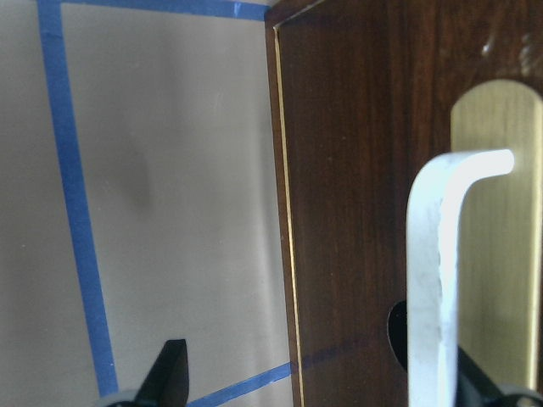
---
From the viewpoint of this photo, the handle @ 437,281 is 4.6 inches away.
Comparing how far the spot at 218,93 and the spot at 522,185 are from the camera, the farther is the spot at 218,93.
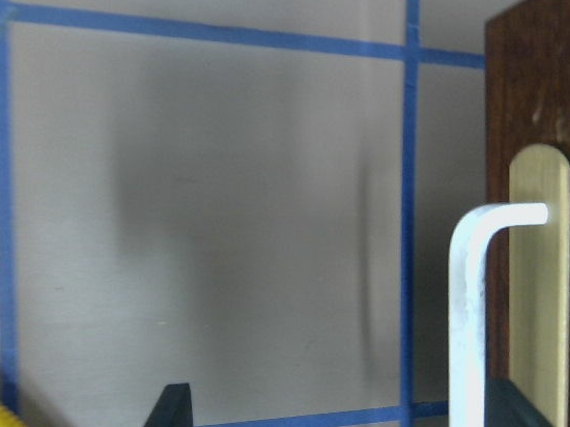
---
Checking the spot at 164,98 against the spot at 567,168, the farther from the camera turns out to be the spot at 164,98.
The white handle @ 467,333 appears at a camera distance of 7.3 inches.
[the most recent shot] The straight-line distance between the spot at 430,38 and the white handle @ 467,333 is 8.5 inches.
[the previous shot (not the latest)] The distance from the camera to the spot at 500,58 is 5.2 inches.
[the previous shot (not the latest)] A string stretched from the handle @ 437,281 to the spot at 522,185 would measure 1.6 inches.
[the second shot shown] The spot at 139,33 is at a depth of 10.9 inches.
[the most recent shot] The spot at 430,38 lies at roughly 12.7 inches from the camera.
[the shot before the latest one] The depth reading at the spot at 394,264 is 7.2 inches.
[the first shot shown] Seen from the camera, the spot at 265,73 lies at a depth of 9.9 inches.
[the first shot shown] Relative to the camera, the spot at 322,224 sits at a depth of 8.8 inches.
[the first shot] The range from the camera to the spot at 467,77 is 5.6 inches.
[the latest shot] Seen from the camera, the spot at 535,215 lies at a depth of 7.2 inches.
